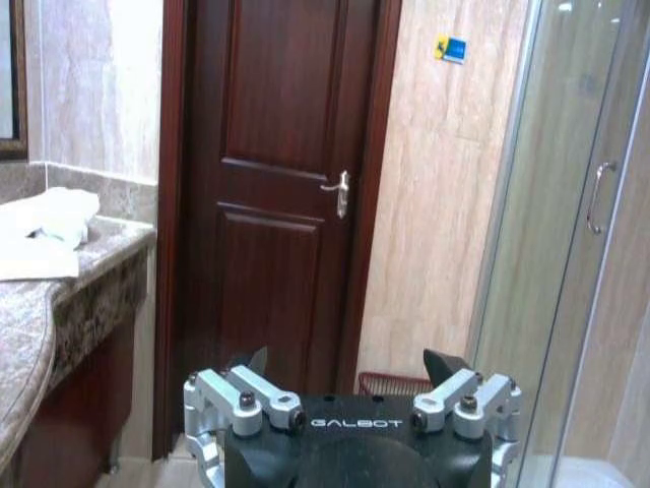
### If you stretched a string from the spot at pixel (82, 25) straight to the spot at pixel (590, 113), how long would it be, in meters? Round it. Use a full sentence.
The distance of the spot at pixel (82, 25) from the spot at pixel (590, 113) is about 1.70 m.

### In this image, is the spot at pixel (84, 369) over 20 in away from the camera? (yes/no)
Yes.

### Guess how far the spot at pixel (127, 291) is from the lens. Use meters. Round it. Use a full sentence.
From the viewpoint of this photo, the spot at pixel (127, 291) is 1.13 m away.

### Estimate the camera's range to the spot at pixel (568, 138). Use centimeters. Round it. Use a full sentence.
The camera is separated from the spot at pixel (568, 138) by 111 cm.

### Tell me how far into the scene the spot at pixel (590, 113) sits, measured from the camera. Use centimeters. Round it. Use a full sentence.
From the lens, the spot at pixel (590, 113) is about 104 cm away.

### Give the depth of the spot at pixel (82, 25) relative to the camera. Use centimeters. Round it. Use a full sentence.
The spot at pixel (82, 25) has a depth from the camera of 114 cm.

